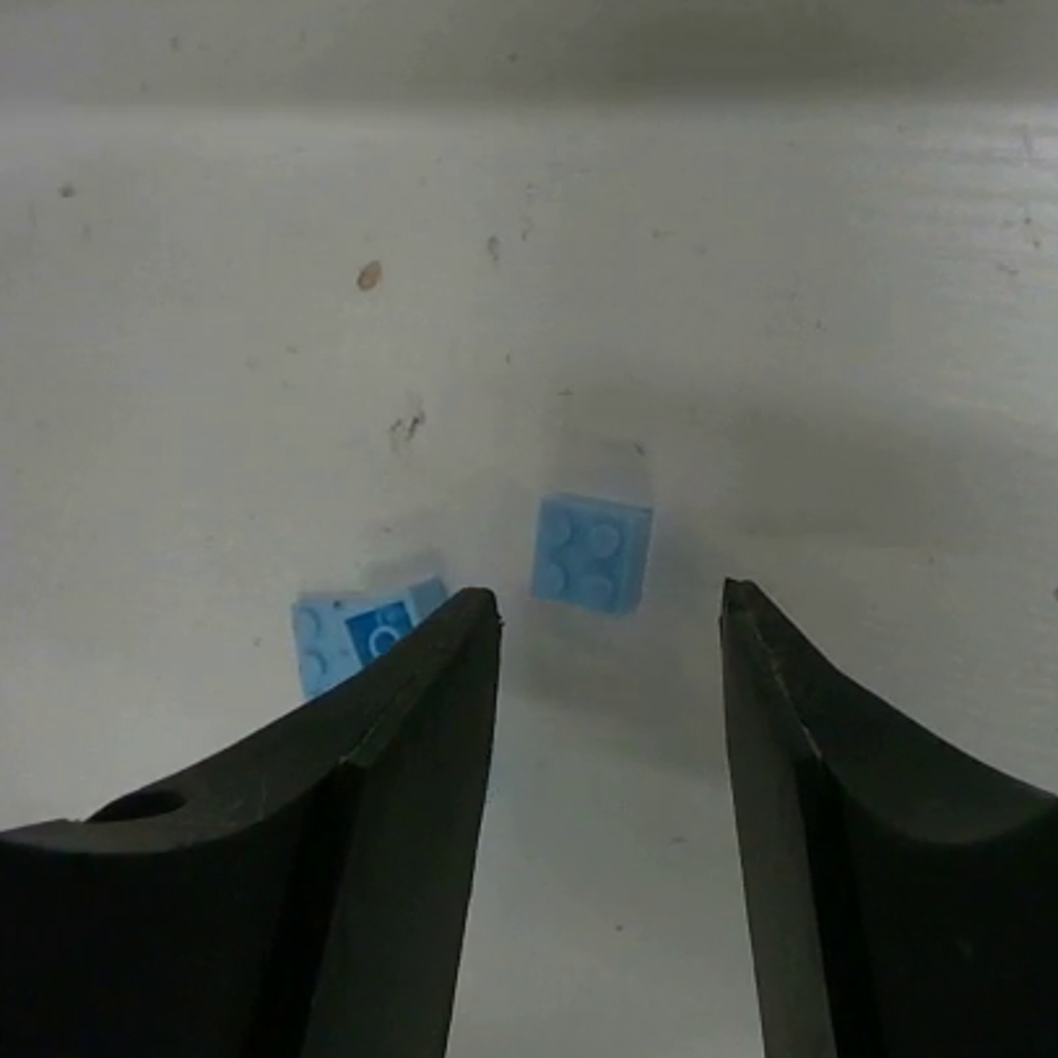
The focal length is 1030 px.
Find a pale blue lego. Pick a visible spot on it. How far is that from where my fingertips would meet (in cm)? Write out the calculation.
Where the fingertips would meet: at (608, 608), depth ≈ 14.9 cm
Pale blue lego: at (591, 539), depth ≈ 16.1 cm
Forward = object depth − fingertip depth = 16.1 − 14.9 = 1.2 cm
Right of the fingertips ≈ -0.3 cm
Down from the fingertips ≈ -0.9 cm
Straight-line distance = √(forward² + right² + down²) = √(1.2² + (-0.3)² + (-0.9)²) = 1.5 cm
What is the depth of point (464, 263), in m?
0.17
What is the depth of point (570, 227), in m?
0.17
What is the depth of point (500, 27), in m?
0.17
